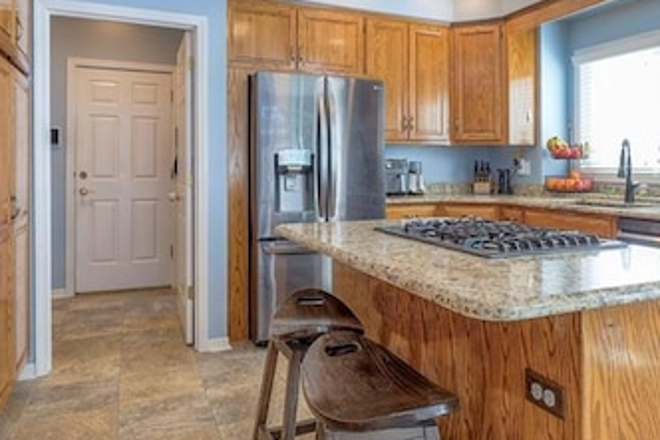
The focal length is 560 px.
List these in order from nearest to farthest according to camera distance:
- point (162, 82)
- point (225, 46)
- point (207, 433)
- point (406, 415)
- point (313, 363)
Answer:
point (406, 415) → point (313, 363) → point (207, 433) → point (225, 46) → point (162, 82)

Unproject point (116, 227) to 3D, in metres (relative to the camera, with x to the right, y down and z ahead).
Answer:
(-1.89, 0.04, 5.22)

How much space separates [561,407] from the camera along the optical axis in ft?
3.88

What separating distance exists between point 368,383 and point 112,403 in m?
1.93

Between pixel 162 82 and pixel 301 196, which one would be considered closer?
pixel 301 196

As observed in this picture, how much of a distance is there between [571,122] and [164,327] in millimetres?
3482

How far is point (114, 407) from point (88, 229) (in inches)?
105

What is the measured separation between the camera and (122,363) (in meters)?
3.45

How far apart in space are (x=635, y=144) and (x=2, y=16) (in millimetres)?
3872

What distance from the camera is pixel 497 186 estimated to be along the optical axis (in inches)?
185

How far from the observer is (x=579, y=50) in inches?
164

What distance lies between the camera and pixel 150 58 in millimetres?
5144

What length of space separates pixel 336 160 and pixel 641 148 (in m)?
2.17

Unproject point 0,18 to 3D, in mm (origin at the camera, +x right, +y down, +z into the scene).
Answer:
(-1333, -830, 2315)

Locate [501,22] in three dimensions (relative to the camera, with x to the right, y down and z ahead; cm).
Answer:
(140, -160, 427)

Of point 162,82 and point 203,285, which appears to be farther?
point 162,82

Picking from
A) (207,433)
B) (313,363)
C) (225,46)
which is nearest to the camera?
(313,363)

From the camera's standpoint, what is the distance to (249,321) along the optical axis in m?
3.80

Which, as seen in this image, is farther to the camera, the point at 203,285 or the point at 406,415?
the point at 203,285

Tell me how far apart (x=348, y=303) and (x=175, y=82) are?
322cm

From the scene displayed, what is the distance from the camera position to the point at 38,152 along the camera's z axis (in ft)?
10.4

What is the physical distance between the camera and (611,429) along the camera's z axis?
1.16 meters

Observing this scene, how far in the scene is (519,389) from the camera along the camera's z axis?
131 centimetres
